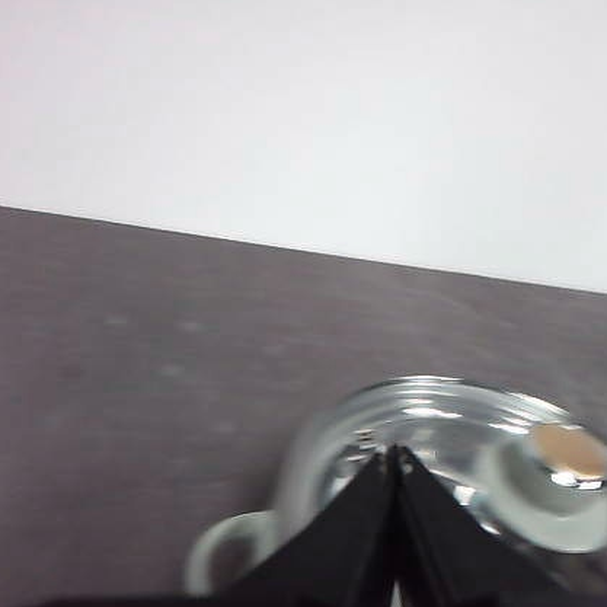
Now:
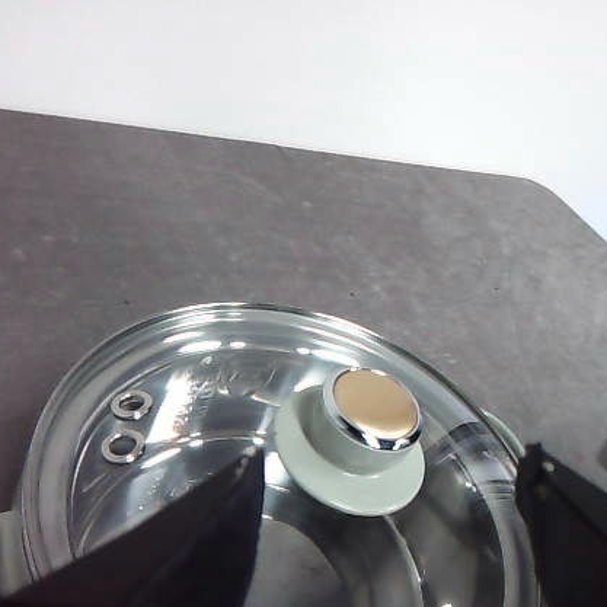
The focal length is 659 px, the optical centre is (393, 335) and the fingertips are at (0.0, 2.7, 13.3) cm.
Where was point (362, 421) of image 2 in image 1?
[554, 463]
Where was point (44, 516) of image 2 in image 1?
[296, 515]
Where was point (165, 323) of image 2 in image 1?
[392, 388]
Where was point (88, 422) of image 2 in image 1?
[331, 454]
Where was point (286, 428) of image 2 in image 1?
[491, 473]
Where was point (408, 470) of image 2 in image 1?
[597, 518]
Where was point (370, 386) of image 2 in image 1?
[566, 439]
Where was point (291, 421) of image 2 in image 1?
[496, 468]
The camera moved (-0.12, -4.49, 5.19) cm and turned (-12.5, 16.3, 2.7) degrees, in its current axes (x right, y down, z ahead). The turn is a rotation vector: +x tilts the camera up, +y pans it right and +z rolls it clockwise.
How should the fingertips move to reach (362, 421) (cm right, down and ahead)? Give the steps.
In image 1: (554, 463)
Lens distortion: small
Corrected for the turn = (554, 463) rotated by (12.5, -16.3, -2.7) degrees = (364, 312)
Shift in y = 312 - 421 = -109 px
Pixels from centre = 312 - 335 = -23 px
Depth = (focal length * move down - pixels from centre * move ahead) / shift = (659 * (-4.49) - (-23) * 5.19) / (-109) = (-2958.91 - (-119.37)) / (-109) = -2839.54 / (-109) = 26.1 cm
Right of the camera = (x - centre x) * depth / focal length = (362 - 393) * 26.1 / 659 = -1.2 cm
Down from the camera = (y - centre y) * depth / focal length = (421 - 335) * 26.1 / 659 = 3.4 cm
Offset = (right, down, depth) - fingertips = (-1.2, 3.4, 26.1) - (0.0, 2.7, 13.3) = (-1.2, 0.7, 12.8) cm
Would closing now pinch that exact spot? no
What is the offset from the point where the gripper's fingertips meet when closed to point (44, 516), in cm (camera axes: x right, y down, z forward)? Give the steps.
In image 1: (296, 515)
Lens distortion: small
Corrected for the turn = (296, 515) rotated by (12.5, -16.3, -2.7) degrees = (103, 384)
Shift in y = 384 - 516 = -132 px
Pixels from centre = 384 - 335 = 49 px
Depth = (focal length * move down - pixels from centre * move ahead) / shift = (659 * (-4.49) - 49 * 5.19) / (-132) = (-2958.91 - 254.31) / (-132) = -3213.22 / (-132) = 24.3 cm
Right of the camera = (x - centre x) * depth / focal length = (44 - 393) * 24.3 / 659 = -12.9 cm
Down from the camera = (y - centre y) * depth / focal length = (516 - 335) * 24.3 / 659 = 6.7 cm
Offset = (right, down, depth) - fingertips = (-12.9, 6.7, 24.3) - (0.0, 2.7, 13.3) = (-12.9, 4.0, 11.0) cm
Would closing now pinch that exact spot? no
